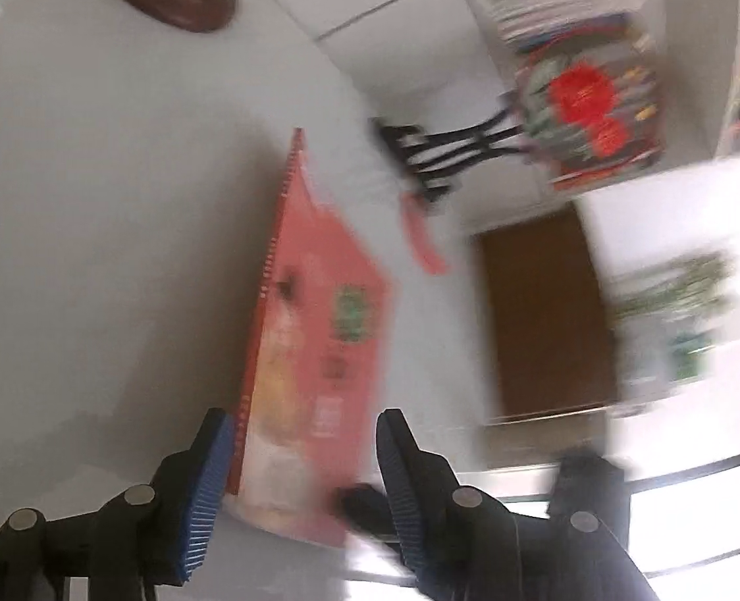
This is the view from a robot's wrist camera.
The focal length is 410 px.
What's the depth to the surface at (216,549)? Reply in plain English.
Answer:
About 14.5 centimeters.
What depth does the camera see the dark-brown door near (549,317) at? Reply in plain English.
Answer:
The dark-brown door near (549,317) sits about 65.4 centimeters away.
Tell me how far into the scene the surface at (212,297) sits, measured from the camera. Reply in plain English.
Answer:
I'd estimate 18.1 centimeters.
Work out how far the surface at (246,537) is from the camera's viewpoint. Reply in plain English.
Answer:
Its depth is about 16.2 centimeters.
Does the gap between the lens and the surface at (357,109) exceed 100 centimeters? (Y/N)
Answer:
N
